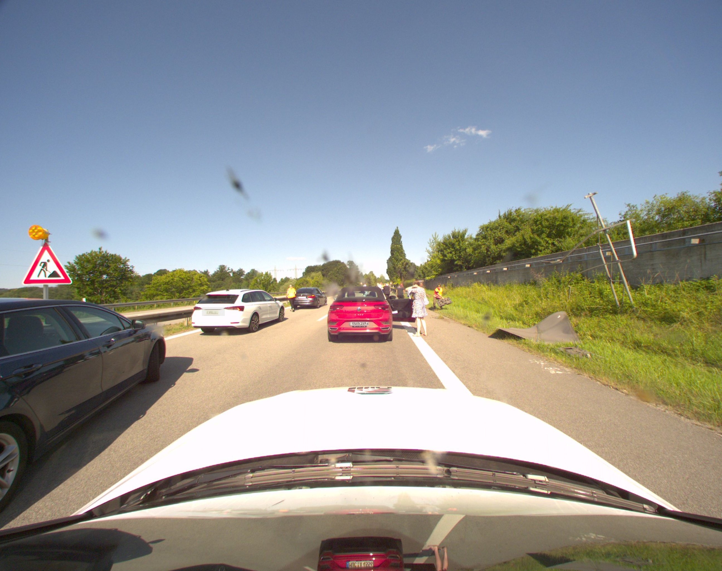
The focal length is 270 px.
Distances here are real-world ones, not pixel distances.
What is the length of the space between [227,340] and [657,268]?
13.1 m

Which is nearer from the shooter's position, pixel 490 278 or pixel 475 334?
pixel 475 334

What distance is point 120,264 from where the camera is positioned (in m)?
31.4

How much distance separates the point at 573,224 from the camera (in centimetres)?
1481

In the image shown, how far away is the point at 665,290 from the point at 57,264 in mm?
15441

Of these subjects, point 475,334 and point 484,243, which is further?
point 484,243

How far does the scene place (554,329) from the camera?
27.6ft

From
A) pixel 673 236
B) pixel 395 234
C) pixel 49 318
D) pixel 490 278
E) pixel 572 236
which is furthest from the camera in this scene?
pixel 395 234

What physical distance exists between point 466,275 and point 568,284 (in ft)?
42.2

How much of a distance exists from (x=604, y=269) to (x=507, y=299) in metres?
4.51

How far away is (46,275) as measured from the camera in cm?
669

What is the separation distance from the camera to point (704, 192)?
319 inches

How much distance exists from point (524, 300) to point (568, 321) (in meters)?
3.34

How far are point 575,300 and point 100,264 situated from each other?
4266 centimetres

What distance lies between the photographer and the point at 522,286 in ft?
48.0

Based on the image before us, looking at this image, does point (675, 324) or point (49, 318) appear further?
point (675, 324)

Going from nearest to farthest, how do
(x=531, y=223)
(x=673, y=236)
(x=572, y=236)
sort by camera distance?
(x=673, y=236)
(x=572, y=236)
(x=531, y=223)

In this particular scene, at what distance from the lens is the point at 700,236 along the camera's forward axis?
23.3ft

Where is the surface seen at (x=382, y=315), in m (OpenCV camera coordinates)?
(0.43, 0.81, 6.98)

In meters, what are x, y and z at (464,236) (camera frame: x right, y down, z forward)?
(10.67, -5.14, 29.39)

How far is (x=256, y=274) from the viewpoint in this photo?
7108 cm

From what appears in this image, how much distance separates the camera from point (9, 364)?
1975 mm

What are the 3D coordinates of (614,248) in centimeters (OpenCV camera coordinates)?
(851, -120, 927)
